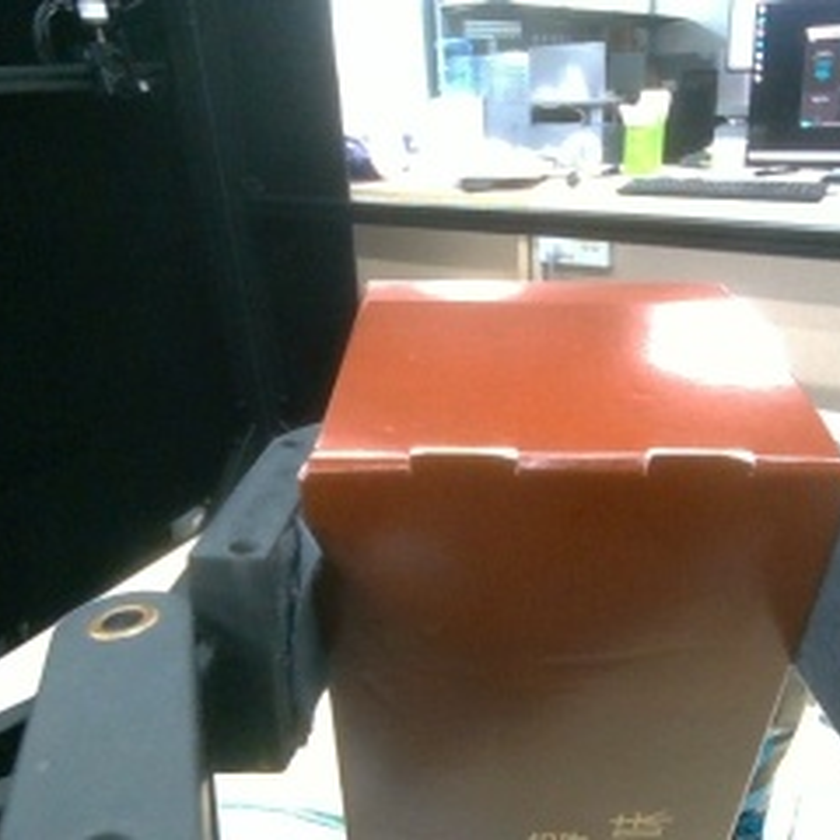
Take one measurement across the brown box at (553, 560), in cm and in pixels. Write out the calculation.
True span: about 5.2 cm
Opposite edges: (327, 560), (824, 560)
Apparent span = 824 - 327 = 497 px
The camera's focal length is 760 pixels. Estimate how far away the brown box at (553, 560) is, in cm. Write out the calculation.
Distance = focal length * true span / apparent span = 760 * 5.2 / 497 = 8.0 cm
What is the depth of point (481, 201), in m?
1.408
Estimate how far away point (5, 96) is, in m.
1.189
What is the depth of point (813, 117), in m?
1.706
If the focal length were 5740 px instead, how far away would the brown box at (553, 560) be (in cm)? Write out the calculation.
Distance = focal length * true span / apparent span = 5740 * 5.2 / 497 = 60.1 cm
